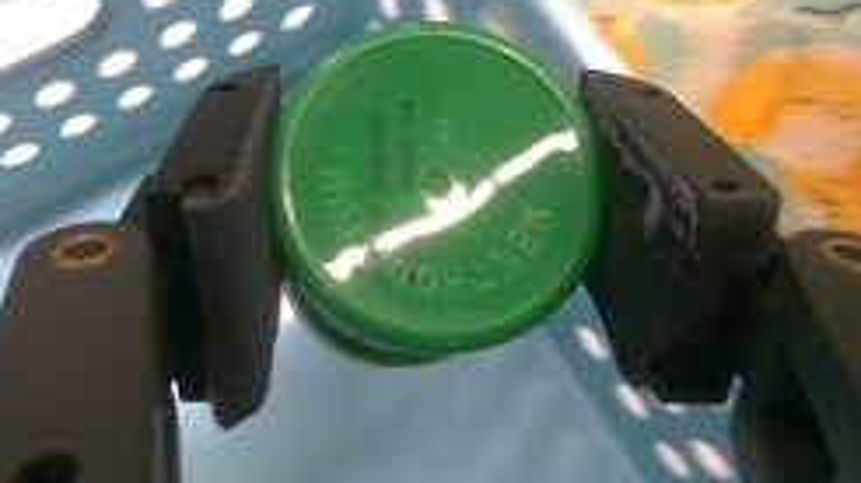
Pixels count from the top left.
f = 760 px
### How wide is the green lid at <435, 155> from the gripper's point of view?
Approximately 3.6 cm.

